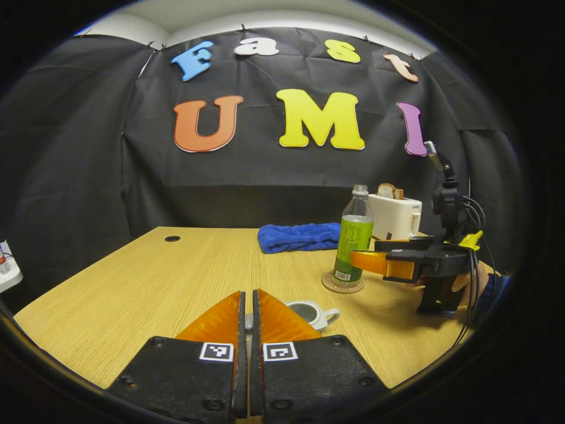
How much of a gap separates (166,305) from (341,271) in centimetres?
30.7

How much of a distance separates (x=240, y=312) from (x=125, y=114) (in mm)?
983

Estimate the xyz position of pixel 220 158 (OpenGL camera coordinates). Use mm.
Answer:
(-222, 226, -641)

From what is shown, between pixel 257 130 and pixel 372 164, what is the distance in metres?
0.46

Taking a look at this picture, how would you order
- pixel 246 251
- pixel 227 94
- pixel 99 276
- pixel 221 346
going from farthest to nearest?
pixel 227 94, pixel 246 251, pixel 99 276, pixel 221 346

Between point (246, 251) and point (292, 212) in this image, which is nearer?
point (246, 251)

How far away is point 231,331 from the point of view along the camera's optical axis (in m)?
0.08

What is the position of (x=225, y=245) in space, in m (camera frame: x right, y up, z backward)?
(-0.163, -0.109, -0.514)

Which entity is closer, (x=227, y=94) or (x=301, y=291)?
(x=301, y=291)

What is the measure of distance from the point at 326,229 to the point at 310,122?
0.45 meters

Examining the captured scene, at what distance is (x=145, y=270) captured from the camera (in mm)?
318

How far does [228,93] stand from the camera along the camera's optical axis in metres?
0.62

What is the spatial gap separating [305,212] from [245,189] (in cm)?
23.5

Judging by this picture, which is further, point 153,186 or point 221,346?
point 153,186

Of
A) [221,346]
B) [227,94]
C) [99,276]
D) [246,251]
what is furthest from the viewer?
[227,94]

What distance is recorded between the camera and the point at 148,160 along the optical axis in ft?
1.94

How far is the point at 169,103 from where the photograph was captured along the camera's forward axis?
23.20 inches

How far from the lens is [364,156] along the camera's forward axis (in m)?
0.65

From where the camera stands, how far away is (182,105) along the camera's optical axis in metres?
0.60

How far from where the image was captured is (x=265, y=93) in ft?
2.05

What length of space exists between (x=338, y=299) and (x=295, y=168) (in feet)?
1.67

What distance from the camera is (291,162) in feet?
2.15

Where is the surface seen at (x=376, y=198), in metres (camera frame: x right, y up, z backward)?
(0.318, 0.053, -0.577)
